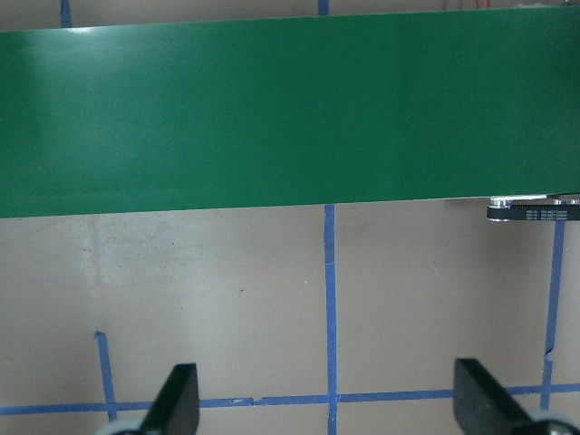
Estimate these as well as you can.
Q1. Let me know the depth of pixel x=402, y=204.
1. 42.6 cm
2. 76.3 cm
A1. 1

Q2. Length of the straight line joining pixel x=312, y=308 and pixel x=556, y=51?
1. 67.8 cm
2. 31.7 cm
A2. 2

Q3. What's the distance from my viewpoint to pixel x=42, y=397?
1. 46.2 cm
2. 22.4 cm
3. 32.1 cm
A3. 1

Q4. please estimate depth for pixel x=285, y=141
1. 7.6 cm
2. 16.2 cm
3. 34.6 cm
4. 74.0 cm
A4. 3

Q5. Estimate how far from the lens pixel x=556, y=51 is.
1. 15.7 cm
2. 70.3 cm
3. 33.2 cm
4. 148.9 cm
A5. 3

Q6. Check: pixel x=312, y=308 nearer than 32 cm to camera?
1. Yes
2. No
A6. 2

